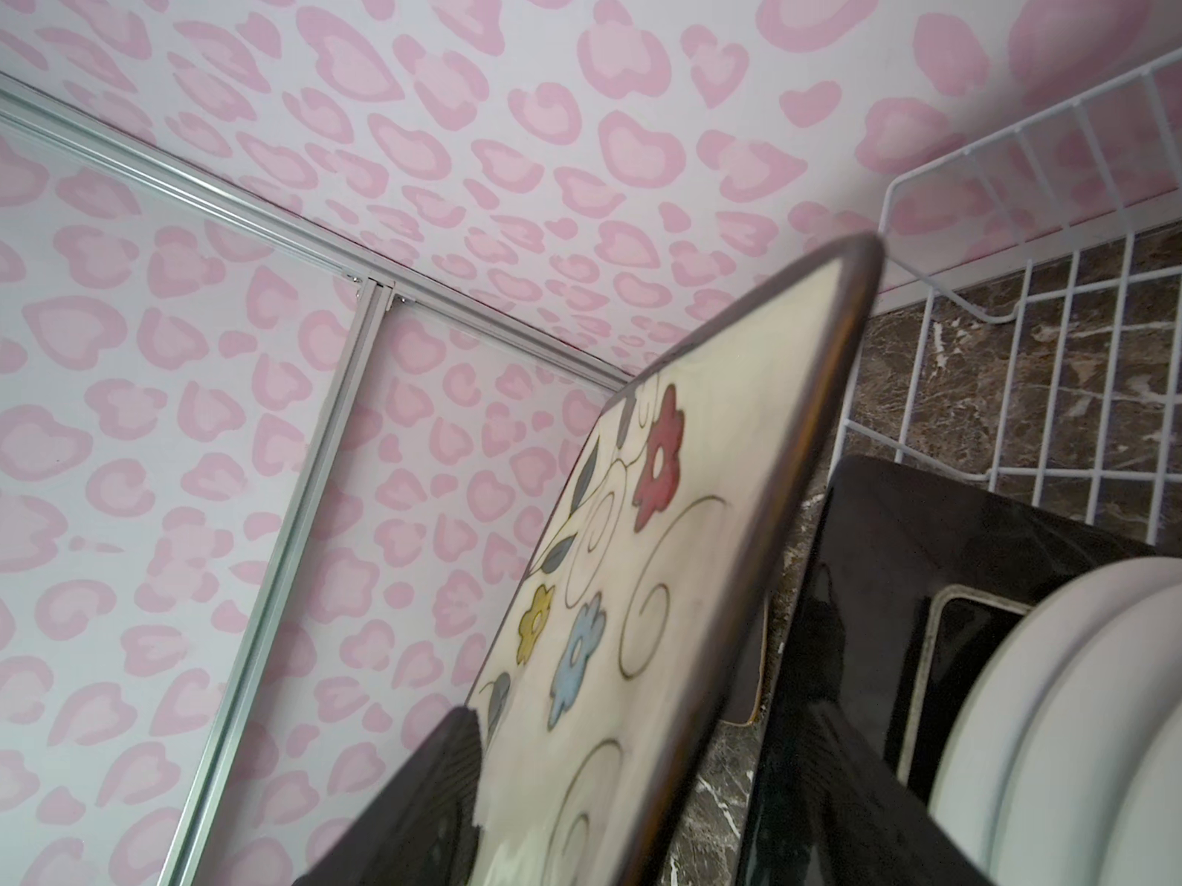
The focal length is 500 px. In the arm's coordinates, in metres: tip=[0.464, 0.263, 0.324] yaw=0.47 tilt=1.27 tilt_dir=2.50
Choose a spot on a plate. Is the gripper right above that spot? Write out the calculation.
Plate: pixel (1054, 629)
Going straight down, the gripper lands at: (972, 758)
Offset right in the image ≈ 0.028 m
Offset up in the image ≈ 0.034 m
Image right, in the arm's axes = (cos(yaw), sin(yaw)) = (cos(0.47), sin(0.47)) = (0.892, 0.453)
Image up, in the arm's axes = (-sin(yaw), cos(yaw)) = (-0.453, 0.892)
Move = offset right × image right + offset up × image up = 0.028 × (0.892, 0.453) + 0.034 × (-0.453, 0.892) = (0.010, 0.043) m
Goal = tip + move = (0.464, 0.263) + (0.010, 0.043) = (0.474, 0.306) m
Length of the move = √(0.010² + 0.043²) = 0.044 m
Lined up (within 0.02 m)? 0.044 ≥ 0.02, so no
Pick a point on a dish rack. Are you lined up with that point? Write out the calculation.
Dish rack: pixel (1044, 212)
Going straight down, the gripper lands at: (972, 758)
Offset right in the image ≈ 0.076 m
Offset up in the image ≈ 0.316 m
Image right, in the arm's axes = (cos(yaw), sin(yaw)) = (cos(0.47), sin(0.47)) = (0.892, 0.453)
Image up, in the arm's axes = (-sin(yaw), cos(yaw)) = (-0.453, 0.892)
Move = offset right × image right + offset up × image up = 0.076 × (0.892, 0.453) + 0.316 × (-0.453, 0.892) = (-0.075, 0.316) m
Goal = tip + move = (0.464, 0.263) + (-0.075, 0.316) = (0.389, 0.579) m
Length of the move = √((-0.075)² + 0.316²) = 0.325 m
Lined up (within 0.02 m)? 0.325 ≥ 0.02, so no
